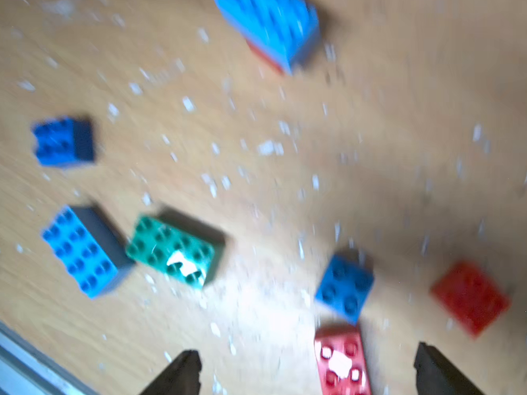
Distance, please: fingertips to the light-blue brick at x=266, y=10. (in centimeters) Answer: From the end effector fingertips to the light-blue brick at x=266, y=10 it is 18 cm.
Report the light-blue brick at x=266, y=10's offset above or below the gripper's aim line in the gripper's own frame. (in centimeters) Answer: For the arm to point straight at the light-blue brick at x=266, y=10, its up/down shift in gripper coordinates is 12 cm up.
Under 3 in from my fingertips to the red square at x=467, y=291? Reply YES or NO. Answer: NO
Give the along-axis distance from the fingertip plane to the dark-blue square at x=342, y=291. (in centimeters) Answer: The approach depth from the fingertips to the dark-blue square at x=342, y=291 is about 7 cm.
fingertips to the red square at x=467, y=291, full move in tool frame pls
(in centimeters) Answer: Using the gripper's own axes, the move from the fingertips to the red square at x=467, y=291 is 10 cm to the right, 3 cm down and 7 cm forward.
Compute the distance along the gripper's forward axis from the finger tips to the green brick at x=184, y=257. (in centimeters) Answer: The along-axis distance from the fingertips to the green brick at x=184, y=257 works out to 9 cm.
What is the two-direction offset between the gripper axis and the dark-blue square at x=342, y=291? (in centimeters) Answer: In the gripper frame, pointing the fingers straight at the dark-blue square at x=342, y=291 calls for a shift of 3 cm to the right and 4 cm down.
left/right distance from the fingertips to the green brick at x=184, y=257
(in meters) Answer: Seen from the wrist camera, the green brick at x=184, y=257 is offset from the fingertips by 0.09 m to the left.
